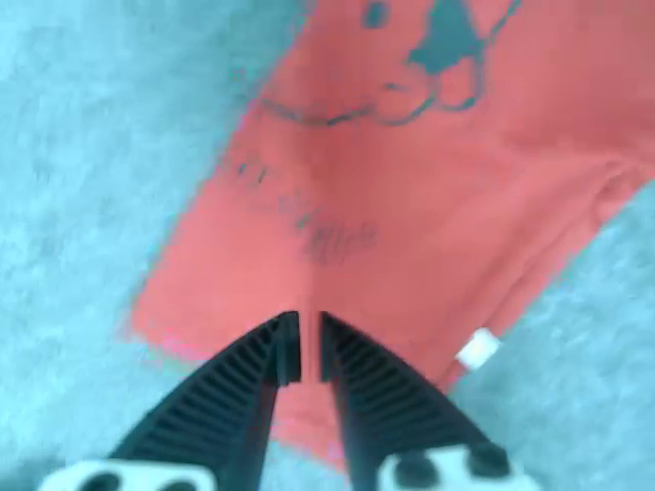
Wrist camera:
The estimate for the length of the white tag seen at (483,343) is 18 mm.
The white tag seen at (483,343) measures 11 mm across.
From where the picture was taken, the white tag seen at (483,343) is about 198 mm away.
